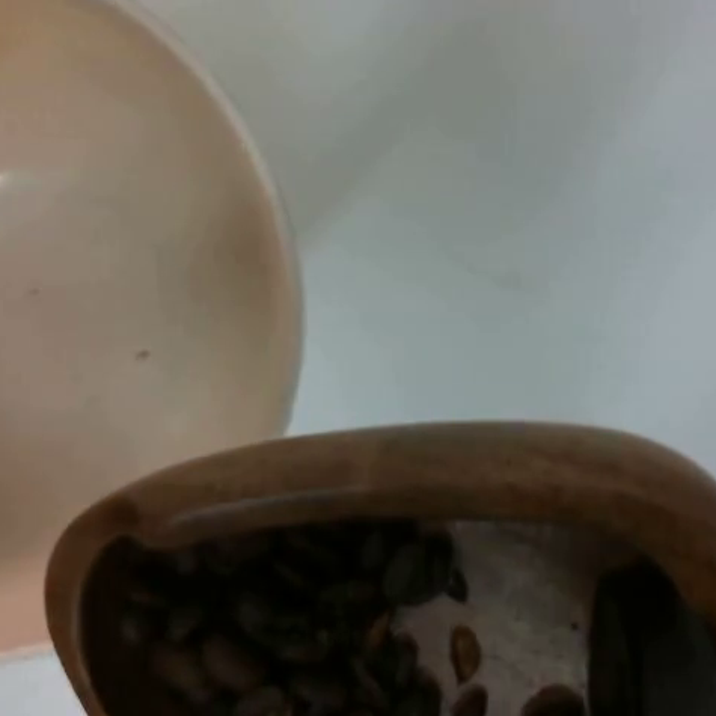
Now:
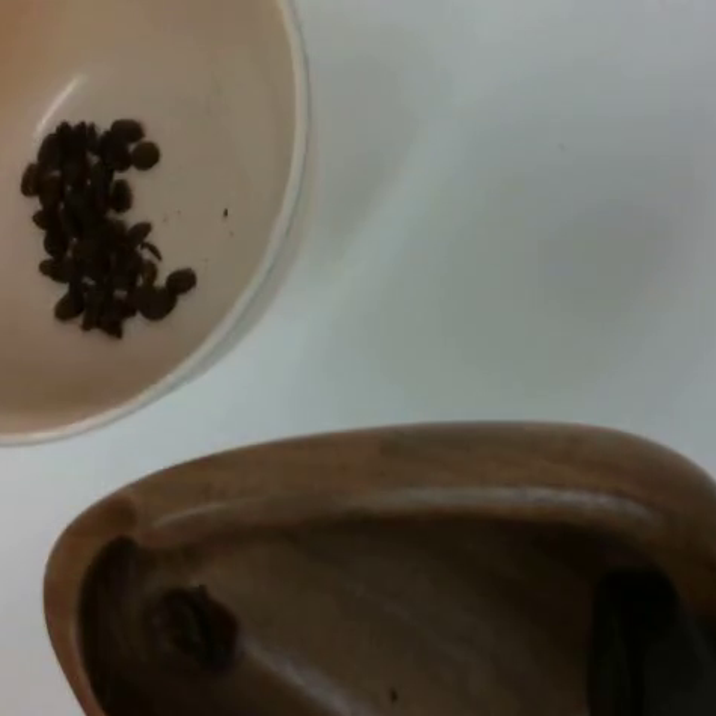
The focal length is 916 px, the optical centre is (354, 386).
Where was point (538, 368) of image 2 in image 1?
[517, 42]
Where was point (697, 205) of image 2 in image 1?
out of view
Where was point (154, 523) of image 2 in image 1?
moved
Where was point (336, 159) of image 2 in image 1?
out of view
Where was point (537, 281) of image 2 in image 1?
out of view
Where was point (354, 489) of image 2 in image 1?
moved
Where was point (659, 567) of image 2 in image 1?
on the gripper
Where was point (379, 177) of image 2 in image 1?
out of view
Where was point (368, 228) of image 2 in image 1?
out of view
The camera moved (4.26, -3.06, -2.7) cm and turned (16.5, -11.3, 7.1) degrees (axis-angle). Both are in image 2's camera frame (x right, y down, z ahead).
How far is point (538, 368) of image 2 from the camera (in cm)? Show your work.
In image 1: (517, 42)
Lens distortion: small
Without the rotation = (517, 42) rotated by (-16.5, 11.3, -7.1) degrees = (667, 283)
Parallax in x = 667 - 538 = 129 px
Pixels from centre = 667 - 354 = 313 px
Depth = (focal length * move right - pixels from centre * move ahead) / parallax = (916 * 4.26 - 313 * (-2.7)) / 129 = (3902.16 - (-845.1)) / 129 = 4747.26 / 129 = 36.8 cm
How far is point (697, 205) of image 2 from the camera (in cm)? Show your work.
In image 1: out of view, so can't triangulate
Estimated depth: about 37.7 cm
